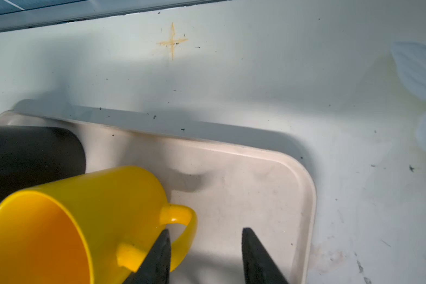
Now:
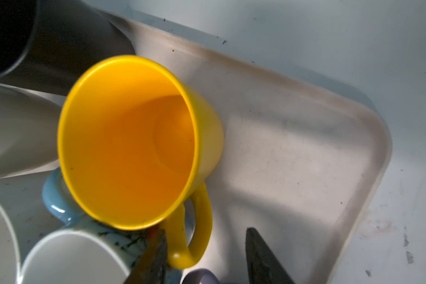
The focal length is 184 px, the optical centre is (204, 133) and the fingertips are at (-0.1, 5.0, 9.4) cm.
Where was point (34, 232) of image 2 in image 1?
out of view
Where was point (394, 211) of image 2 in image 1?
[341, 240]
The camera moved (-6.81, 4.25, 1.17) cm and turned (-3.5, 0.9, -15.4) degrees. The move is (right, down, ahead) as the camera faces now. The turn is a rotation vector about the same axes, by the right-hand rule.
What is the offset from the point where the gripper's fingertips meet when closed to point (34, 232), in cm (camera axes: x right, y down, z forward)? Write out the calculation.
In image 1: out of view, so can't triangulate
Depth ≈ 12.2 cm
Right of the camera ≈ -11.3 cm
Down from the camera ≈ 6.1 cm
Offset = (right, down, depth) - fingertips = (-11.3, 6.1, 12.2) - (-0.1, 5.0, 9.4) = (-11.2, 1.1, 2.8) cm
Between the fingers? no
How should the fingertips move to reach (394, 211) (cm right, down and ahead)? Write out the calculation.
In image 1: (341, 240)
Lens distortion: small
Without the rotation = (341, 240) rotated by (3.5, -0.9, 15.4) degrees = (301, 255)
Shift in x = 301 - 394 = -93 px
Pixels from centre = 301 - 204 = 97 px
Depth = (focal length × move right - pixels from centre × move ahead) / shift = (184 × (-6.81) - 97 × 1.17) / (-93) = (-1253.04 - 113.49) / (-93) = -1366.53 / (-93) = 14.7 cm
Right of the camera ≈ 15.3 cm
Down from the camera ≈ 5.8 cm
Offset = (right, down, depth) - fingertips = (15.3, 5.8, 14.7) - (-0.1, 5.0, 9.4) = (15.4, 0.8, 5.3) cm
Between the fingers? no
